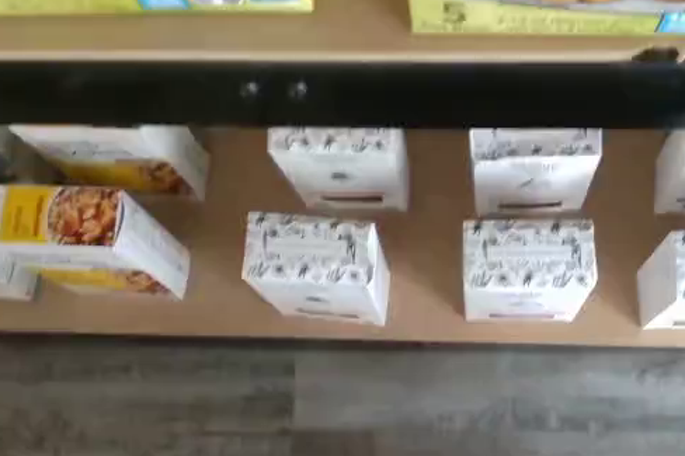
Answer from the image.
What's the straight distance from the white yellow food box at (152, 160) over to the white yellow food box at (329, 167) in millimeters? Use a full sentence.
The estimated distance from the white yellow food box at (329, 167) to the white yellow food box at (152, 160) is 193 millimeters.

